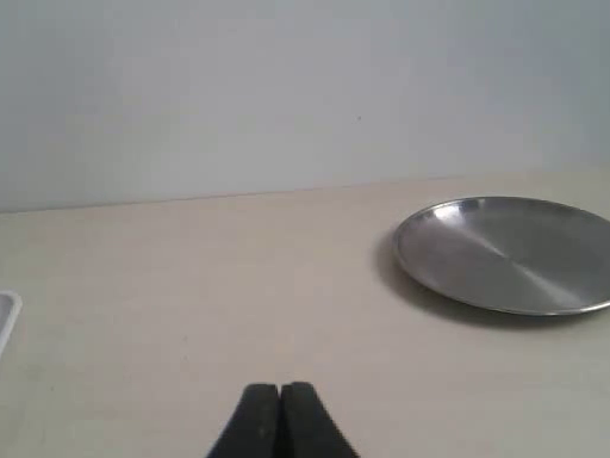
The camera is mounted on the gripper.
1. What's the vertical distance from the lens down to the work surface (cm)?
It's 28.1 cm up.
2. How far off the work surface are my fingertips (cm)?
The drop is 19.0 cm.
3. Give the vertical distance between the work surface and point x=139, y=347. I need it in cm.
It's 0.0 cm up.
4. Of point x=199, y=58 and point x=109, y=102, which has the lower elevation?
Point x=109, y=102 is lower.
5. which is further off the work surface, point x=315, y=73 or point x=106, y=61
Point x=106, y=61 is higher.
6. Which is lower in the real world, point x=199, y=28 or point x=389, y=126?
It's point x=389, y=126.
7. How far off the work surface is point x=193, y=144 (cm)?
Its height is 6.0 cm.
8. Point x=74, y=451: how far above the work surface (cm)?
Its height is 0.0 cm.
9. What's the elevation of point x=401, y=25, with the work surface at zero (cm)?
It's 17.3 cm up.
